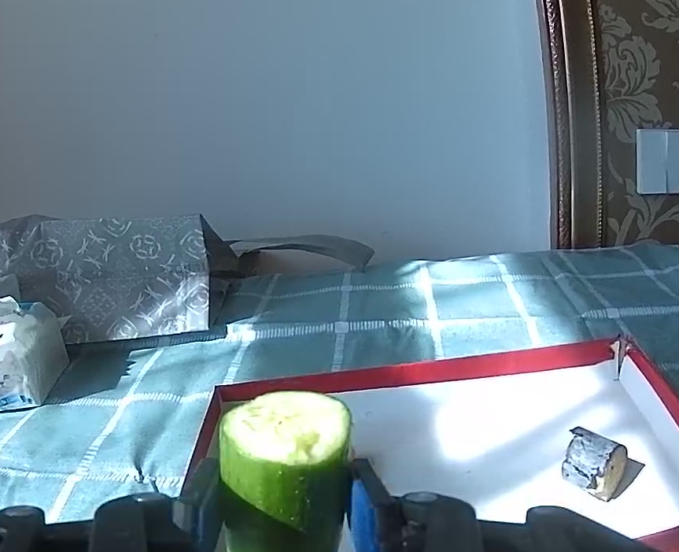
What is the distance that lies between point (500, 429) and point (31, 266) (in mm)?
471

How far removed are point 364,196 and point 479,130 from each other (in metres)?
0.189

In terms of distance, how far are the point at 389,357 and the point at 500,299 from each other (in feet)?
0.506

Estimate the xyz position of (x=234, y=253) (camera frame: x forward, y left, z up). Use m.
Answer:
(0.720, 0.129, 0.029)

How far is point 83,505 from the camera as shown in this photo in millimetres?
342

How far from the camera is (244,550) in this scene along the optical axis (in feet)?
0.428

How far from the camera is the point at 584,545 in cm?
8.2

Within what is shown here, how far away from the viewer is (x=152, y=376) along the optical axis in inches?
19.69

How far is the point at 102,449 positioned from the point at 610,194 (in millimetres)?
683

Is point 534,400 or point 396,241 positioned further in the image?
point 396,241

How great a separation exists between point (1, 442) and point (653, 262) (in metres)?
0.712

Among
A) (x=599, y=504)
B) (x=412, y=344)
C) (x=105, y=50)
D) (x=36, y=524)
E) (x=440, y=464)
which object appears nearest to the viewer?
(x=36, y=524)

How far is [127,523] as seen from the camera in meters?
0.085

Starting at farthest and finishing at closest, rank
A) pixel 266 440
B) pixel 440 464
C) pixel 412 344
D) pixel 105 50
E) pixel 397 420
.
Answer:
pixel 105 50 → pixel 412 344 → pixel 397 420 → pixel 440 464 → pixel 266 440

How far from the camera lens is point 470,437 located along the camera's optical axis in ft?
1.224

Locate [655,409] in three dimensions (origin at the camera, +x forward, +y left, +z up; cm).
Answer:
(35.5, -22.0, -8.6)

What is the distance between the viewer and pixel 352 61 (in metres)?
0.766

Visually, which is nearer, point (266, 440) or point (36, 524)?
point (36, 524)

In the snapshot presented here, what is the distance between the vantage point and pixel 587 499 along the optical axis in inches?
12.11

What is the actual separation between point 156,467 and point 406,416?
0.586ft

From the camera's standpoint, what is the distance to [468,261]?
686mm

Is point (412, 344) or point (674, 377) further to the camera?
point (412, 344)

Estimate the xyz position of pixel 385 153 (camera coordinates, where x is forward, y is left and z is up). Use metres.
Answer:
(0.807, -0.066, 0.171)
